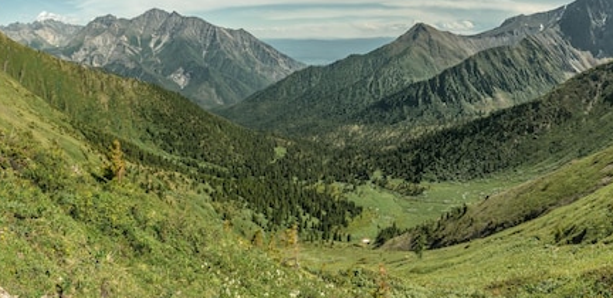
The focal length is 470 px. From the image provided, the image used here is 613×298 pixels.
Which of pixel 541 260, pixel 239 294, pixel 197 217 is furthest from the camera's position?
pixel 541 260

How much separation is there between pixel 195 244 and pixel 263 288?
235 inches

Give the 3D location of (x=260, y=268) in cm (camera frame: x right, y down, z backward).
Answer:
(-357, 928, -3655)

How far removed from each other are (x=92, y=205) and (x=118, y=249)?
4639 mm

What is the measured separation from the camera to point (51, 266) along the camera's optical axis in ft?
74.0

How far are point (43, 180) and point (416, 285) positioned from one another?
38.2 meters

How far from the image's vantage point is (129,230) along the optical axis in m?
31.2

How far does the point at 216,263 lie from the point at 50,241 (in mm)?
12125

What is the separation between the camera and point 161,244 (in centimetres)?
3192

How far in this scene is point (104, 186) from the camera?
35.8m

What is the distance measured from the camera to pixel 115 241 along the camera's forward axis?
29699 mm

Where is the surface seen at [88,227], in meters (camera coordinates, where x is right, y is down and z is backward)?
(-13.57, 4.89, -29.45)

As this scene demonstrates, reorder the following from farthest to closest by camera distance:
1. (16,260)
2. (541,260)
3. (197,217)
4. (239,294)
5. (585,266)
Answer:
(541,260)
(585,266)
(197,217)
(239,294)
(16,260)

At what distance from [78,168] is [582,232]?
7321cm

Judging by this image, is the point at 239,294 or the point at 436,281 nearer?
the point at 239,294

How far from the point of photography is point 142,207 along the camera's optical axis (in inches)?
1376

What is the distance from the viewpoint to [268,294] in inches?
1297

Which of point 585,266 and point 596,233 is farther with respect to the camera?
point 596,233

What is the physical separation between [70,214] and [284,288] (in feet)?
51.4

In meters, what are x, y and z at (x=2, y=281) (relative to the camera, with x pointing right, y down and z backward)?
(-12.64, 5.50, -19.73)

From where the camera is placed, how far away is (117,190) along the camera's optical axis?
3579cm

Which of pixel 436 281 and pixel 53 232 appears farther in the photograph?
pixel 436 281

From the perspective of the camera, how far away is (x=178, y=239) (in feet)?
111
